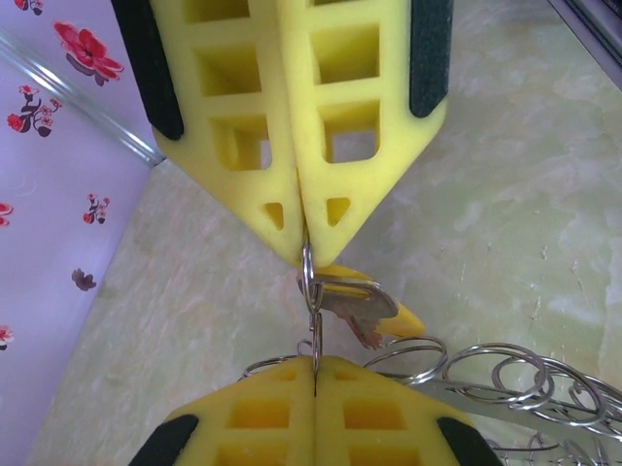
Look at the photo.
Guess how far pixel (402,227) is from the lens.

300 mm

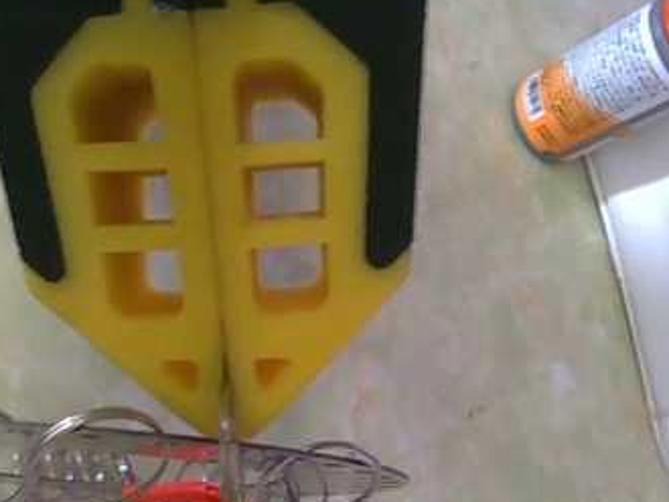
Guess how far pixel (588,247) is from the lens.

455 mm

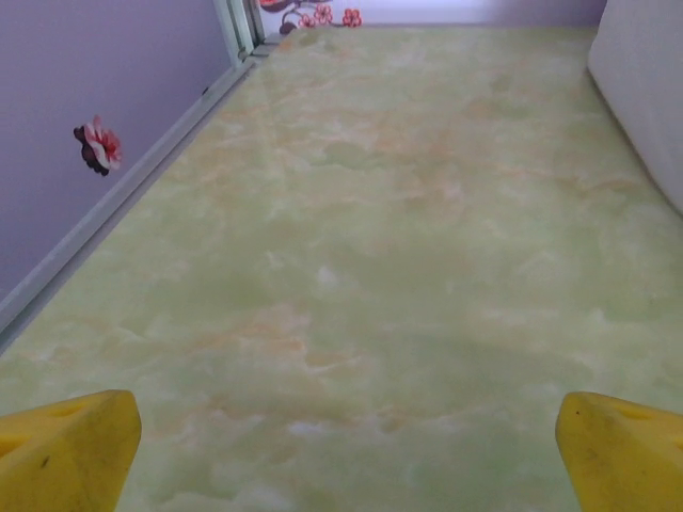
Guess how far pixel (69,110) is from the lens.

298 mm

